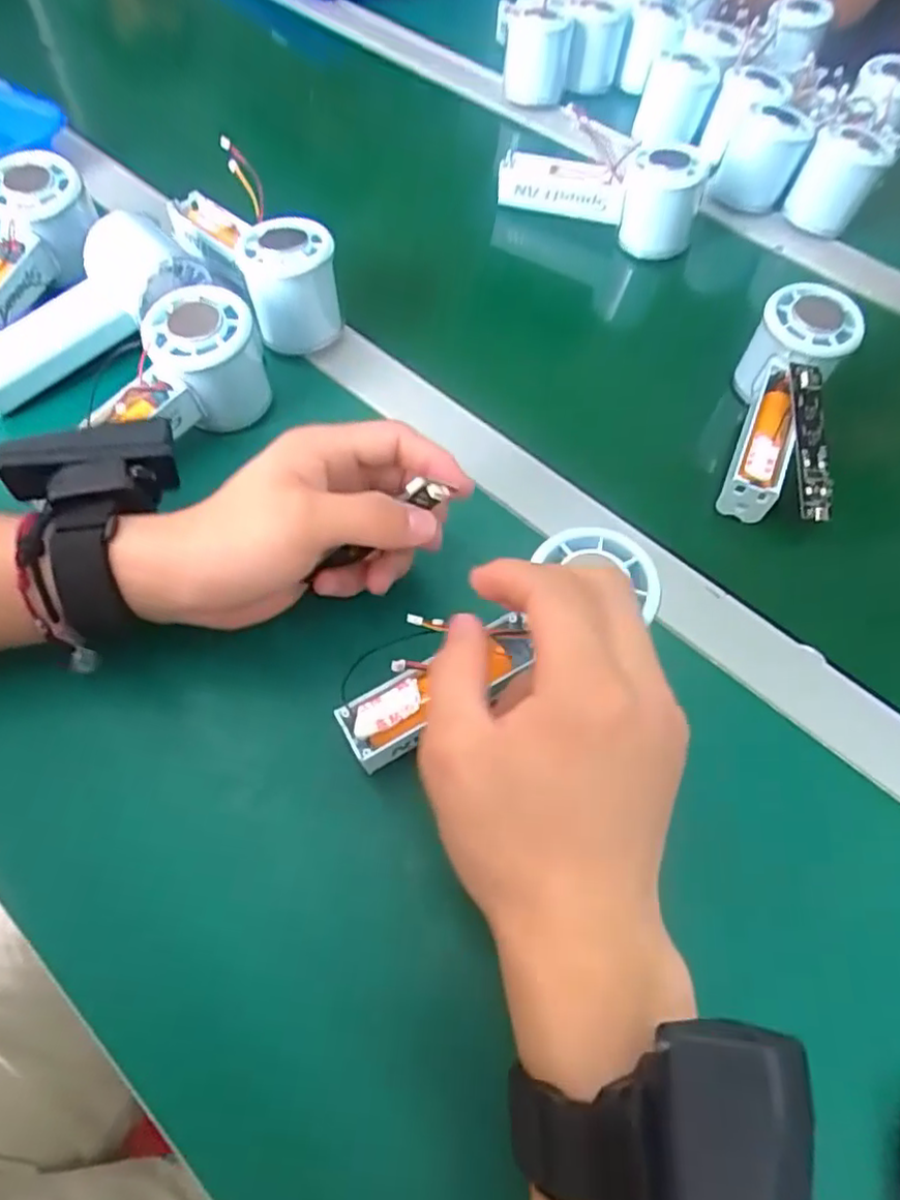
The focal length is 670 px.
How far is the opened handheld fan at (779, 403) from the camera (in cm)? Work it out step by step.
Opposite edges: (803, 282), (757, 523)
Physical span ≈ 15.0 cm
Span in pixels = sqrt((803 - 757)^2 + (523 - 282)^2) = 245 px
Distance from the camera = focal length * physical span / span in pixels = 670 * 15.0 / 245 = 41.0 cm
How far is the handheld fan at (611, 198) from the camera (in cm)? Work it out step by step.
Opposite edges: (497, 200), (701, 200)
Physical span ≈ 15.8 cm
Span in pixels = 701 - 497 = 204 px
Distance from the camera = focal length * physical span / span in pixels = 670 * 15.8 / 204 = 51.9 cm
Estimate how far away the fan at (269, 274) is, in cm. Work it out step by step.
Opposite edges: (196, 191), (329, 348)
Physical span ≈ 13.2 cm
Span in pixels = sqrt((329 - 196)^2 + (348 - 191)^2) = 206 px
Distance from the camera = focal length * physical span / span in pixels = 670 * 13.2 / 206 = 42.9 cm
